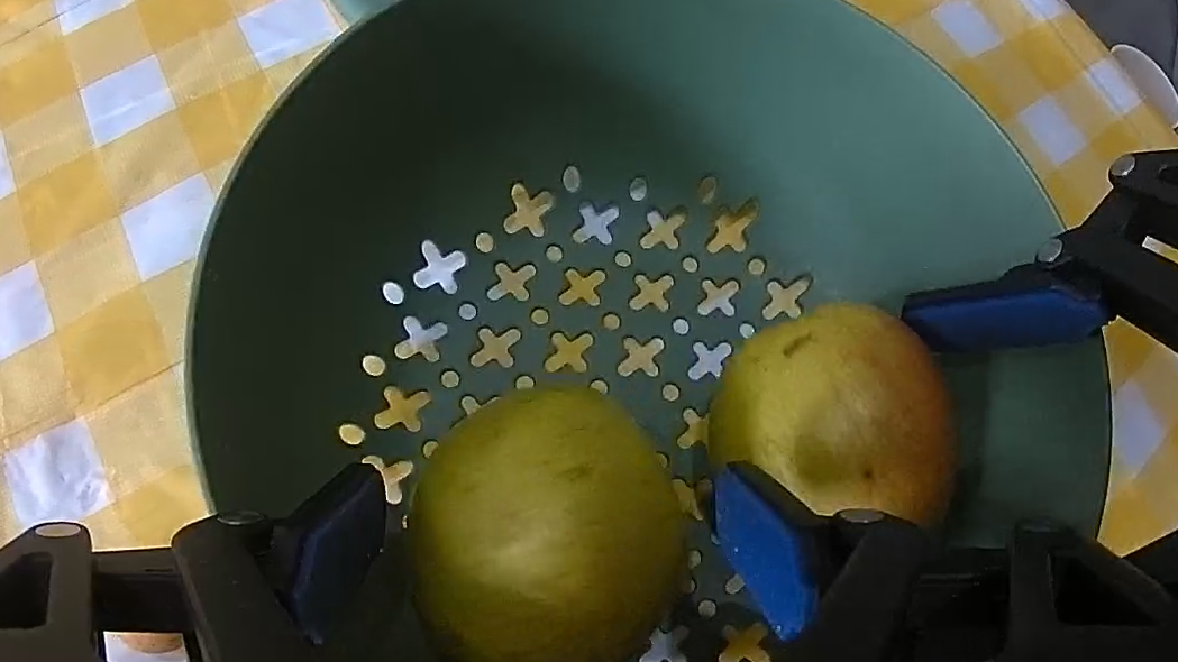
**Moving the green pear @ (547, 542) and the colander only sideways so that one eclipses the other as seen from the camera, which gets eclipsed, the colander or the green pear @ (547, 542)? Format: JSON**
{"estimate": "the colander"}

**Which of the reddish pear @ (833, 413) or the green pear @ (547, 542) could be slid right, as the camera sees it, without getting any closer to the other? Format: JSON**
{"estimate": "the reddish pear"}

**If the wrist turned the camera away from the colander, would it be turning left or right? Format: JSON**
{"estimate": "left"}

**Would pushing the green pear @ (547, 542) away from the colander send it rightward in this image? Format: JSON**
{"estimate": "no"}

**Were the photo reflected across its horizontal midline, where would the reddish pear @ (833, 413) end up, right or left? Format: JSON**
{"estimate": "right"}

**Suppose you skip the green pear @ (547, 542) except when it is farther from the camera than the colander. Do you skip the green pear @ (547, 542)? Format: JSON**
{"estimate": "yes"}

